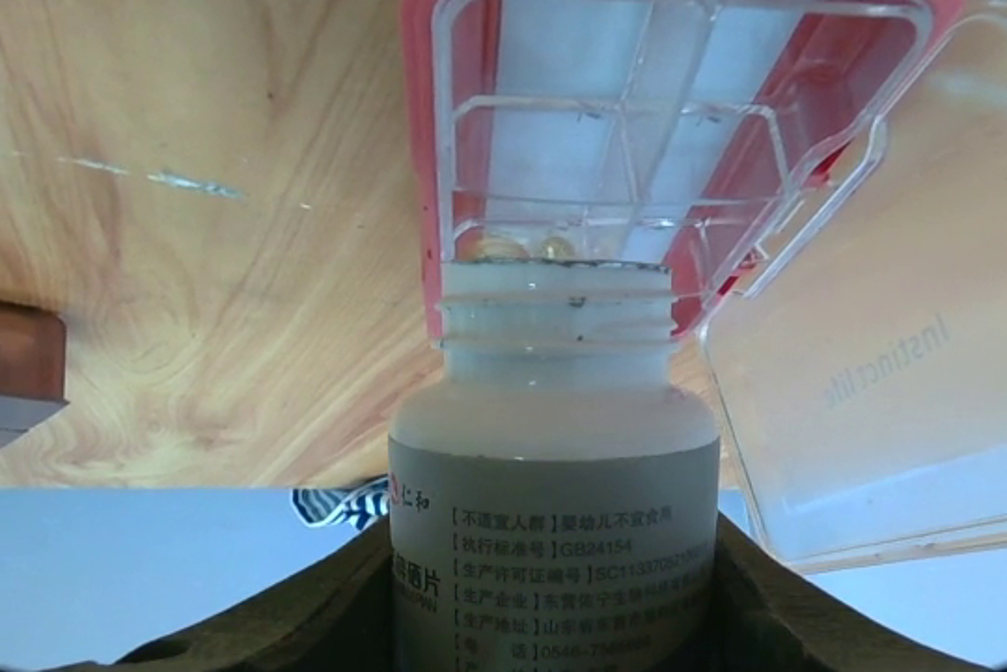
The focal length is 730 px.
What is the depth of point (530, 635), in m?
0.091
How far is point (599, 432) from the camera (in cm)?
9.1
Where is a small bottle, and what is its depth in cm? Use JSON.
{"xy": [552, 471], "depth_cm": 8.8}
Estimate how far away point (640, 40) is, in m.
0.100
